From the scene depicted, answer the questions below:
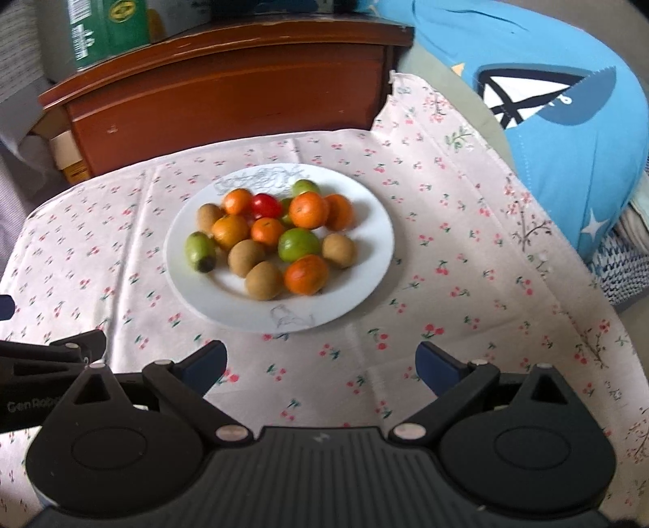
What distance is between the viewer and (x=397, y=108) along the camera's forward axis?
1.130ft

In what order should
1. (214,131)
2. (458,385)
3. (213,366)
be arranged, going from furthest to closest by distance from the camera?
(214,131), (213,366), (458,385)

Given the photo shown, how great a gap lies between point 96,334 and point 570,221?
324 mm

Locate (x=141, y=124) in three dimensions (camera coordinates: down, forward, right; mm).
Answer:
(-197, 313, -237)

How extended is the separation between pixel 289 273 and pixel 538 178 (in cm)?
20.4

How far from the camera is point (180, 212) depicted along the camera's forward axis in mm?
276

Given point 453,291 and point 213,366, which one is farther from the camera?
point 453,291

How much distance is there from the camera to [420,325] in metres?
0.221

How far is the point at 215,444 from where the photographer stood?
2.07 inches

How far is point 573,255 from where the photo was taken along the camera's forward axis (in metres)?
0.163

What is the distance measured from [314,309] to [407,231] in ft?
0.431

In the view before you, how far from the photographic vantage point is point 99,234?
0.282 m

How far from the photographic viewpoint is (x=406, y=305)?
234 millimetres

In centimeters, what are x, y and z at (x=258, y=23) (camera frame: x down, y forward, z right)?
(-28.0, 24.8, -7.0)

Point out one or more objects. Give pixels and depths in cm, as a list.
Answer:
- blue cushion (548,102): 14.3 cm
- white plate (357,284): 23.1 cm

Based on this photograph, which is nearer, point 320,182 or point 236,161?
point 320,182

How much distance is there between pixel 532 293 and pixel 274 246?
221mm

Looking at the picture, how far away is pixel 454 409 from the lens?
0.063 metres
